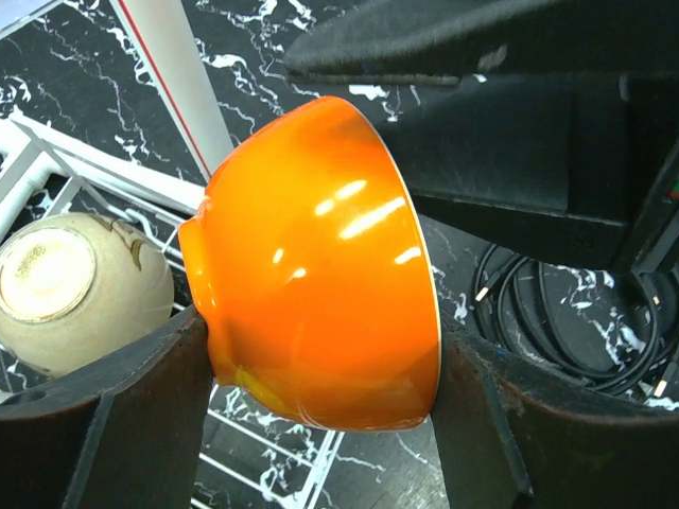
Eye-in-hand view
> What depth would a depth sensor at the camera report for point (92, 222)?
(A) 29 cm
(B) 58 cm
A
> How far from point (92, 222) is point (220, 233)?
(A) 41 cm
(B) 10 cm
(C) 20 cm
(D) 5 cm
C
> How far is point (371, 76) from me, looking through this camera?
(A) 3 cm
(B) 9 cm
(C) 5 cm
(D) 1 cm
B
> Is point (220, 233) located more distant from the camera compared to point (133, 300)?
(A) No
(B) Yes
A
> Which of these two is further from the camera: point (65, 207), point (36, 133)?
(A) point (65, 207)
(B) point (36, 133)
A
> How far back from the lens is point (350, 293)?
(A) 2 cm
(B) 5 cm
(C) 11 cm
C
